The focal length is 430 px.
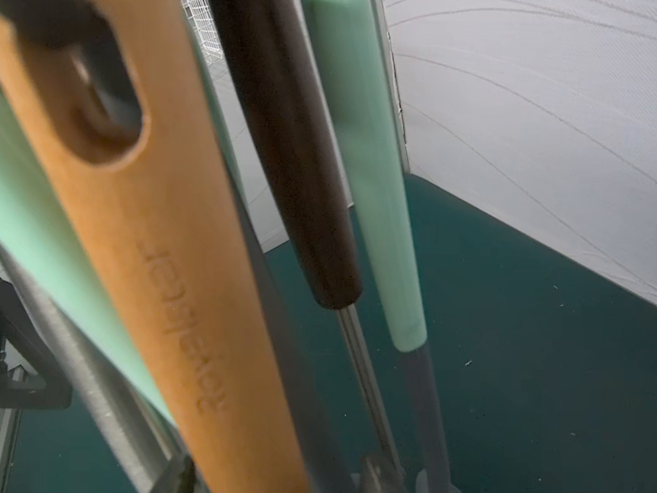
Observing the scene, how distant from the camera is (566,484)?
388mm

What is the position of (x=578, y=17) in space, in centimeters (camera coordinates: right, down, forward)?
(23.3, -20.5, 44.3)

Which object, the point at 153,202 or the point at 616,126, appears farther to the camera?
the point at 616,126

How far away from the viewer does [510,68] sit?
539 millimetres

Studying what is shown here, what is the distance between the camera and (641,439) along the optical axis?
0.407 m

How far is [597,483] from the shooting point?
1.267ft

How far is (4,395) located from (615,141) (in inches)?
21.64

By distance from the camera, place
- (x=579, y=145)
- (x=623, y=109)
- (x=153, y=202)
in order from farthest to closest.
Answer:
1. (x=579, y=145)
2. (x=623, y=109)
3. (x=153, y=202)

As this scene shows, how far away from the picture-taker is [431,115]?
712 millimetres

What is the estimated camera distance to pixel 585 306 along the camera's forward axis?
1.727 ft

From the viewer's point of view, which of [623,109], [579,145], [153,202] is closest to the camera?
[153,202]

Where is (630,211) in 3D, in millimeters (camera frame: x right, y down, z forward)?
(304, -34, 492)

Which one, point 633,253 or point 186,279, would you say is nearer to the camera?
point 186,279

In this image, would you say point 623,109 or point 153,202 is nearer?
point 153,202

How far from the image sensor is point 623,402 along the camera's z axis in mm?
434

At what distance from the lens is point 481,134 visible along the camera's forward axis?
0.631 meters

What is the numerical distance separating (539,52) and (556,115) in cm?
6.7

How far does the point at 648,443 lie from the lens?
40.4cm

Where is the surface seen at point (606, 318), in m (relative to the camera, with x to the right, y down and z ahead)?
(0.290, 0.070, 0.509)

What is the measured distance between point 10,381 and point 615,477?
44.5cm

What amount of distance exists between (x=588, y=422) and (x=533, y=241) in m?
0.258

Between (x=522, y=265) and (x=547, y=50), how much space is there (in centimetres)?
24.2

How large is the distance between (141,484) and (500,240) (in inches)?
24.17
